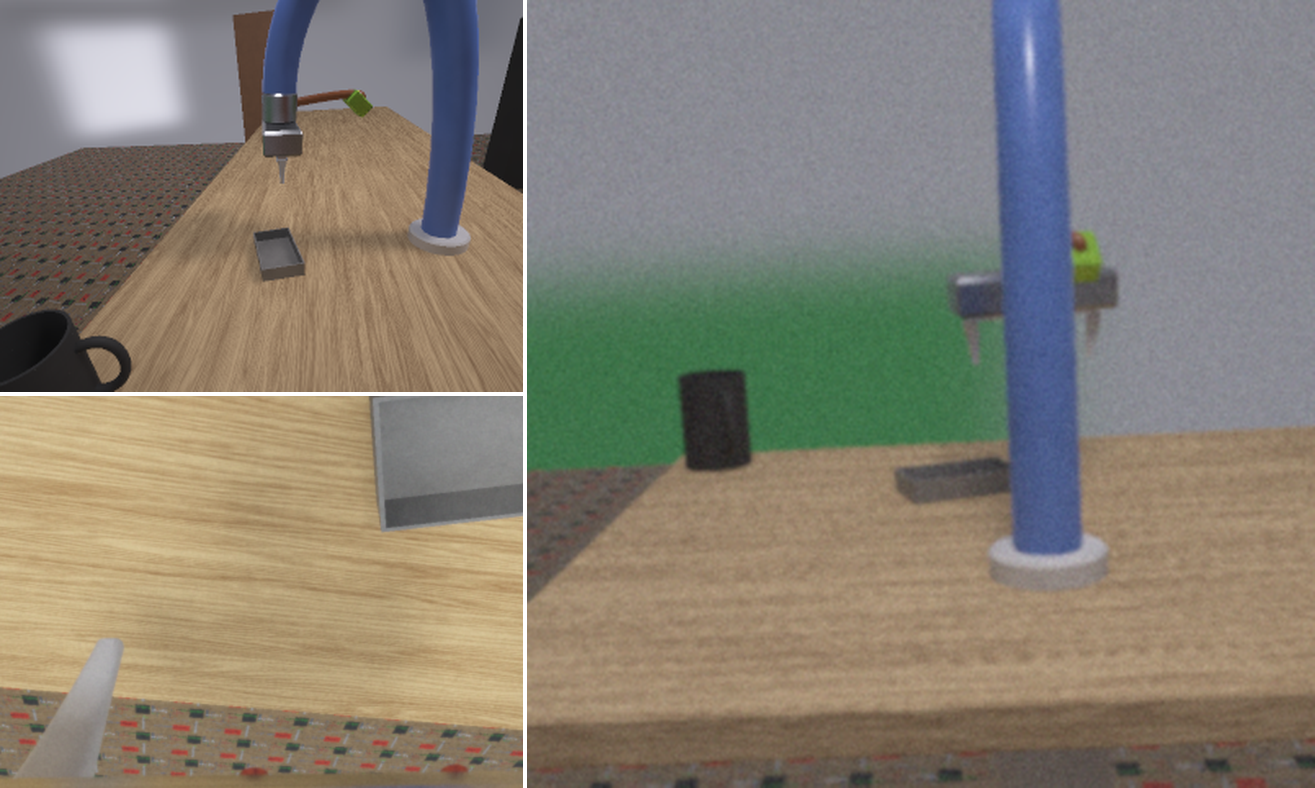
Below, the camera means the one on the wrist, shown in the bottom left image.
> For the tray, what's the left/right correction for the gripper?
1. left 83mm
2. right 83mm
2
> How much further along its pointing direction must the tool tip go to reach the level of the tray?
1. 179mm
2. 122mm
2
